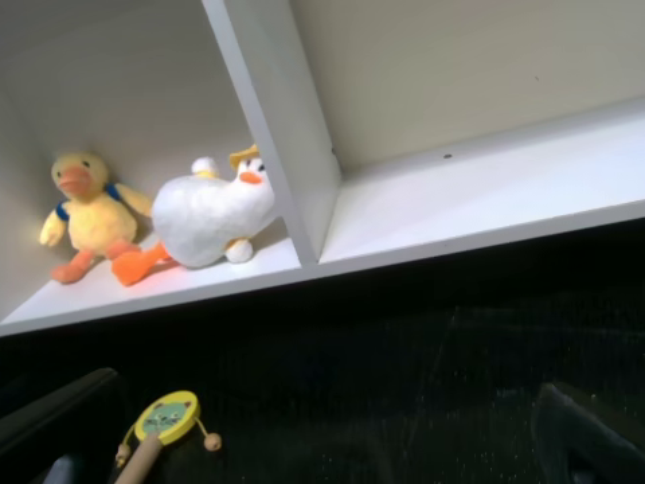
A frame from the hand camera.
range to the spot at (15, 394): 46.2cm
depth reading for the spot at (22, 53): 44.2cm
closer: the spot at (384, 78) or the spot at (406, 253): the spot at (406, 253)
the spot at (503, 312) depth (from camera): 34.4cm
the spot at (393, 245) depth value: 31.3cm
